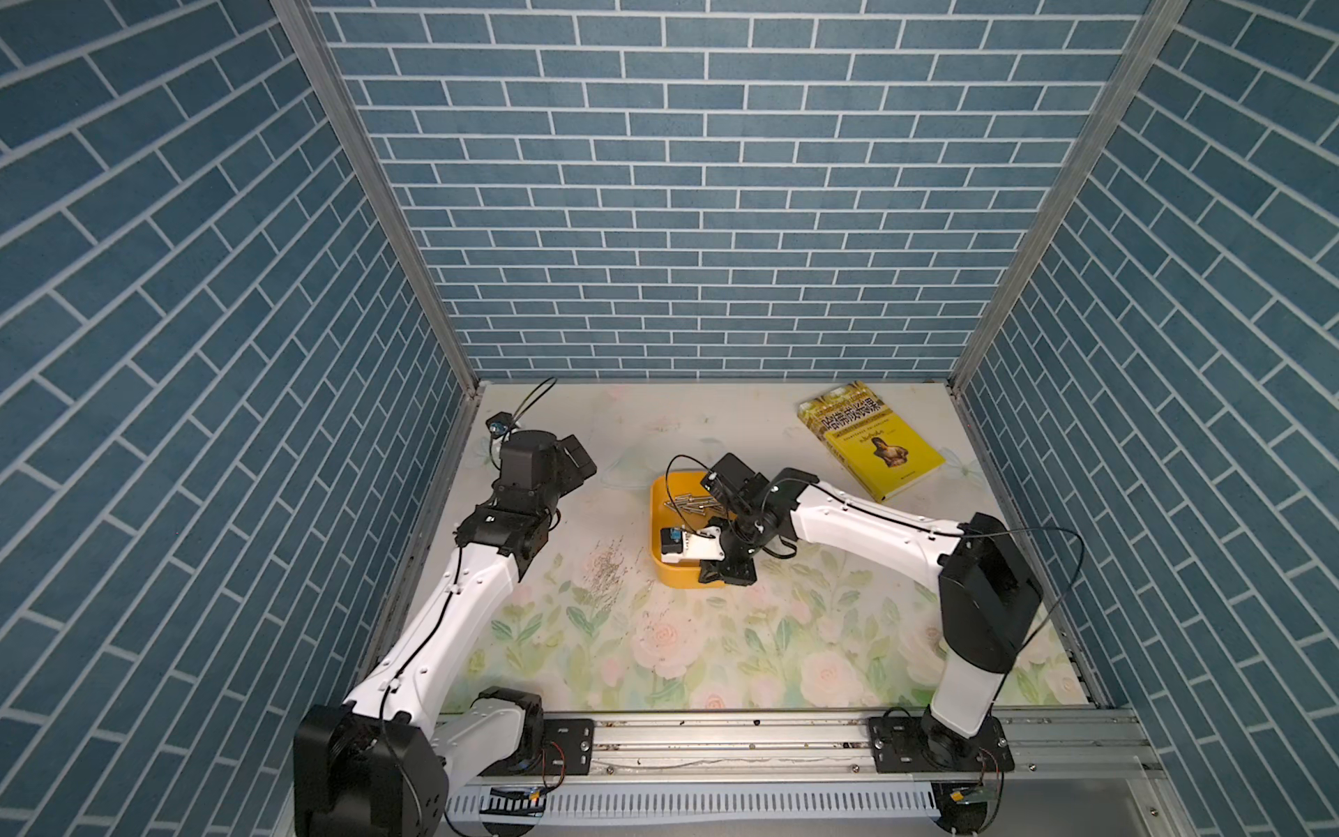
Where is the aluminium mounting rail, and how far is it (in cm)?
(738, 745), 76.6 cm
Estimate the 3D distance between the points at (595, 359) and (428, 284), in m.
0.377
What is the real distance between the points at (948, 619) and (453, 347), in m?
1.097
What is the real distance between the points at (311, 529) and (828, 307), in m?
1.012
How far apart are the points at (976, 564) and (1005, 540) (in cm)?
5.4
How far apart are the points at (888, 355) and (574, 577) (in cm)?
86.6
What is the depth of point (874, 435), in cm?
108.9
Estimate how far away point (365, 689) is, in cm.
41.7
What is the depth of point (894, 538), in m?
0.527
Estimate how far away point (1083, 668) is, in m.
0.875
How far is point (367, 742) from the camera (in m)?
0.424
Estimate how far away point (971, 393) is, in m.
1.234
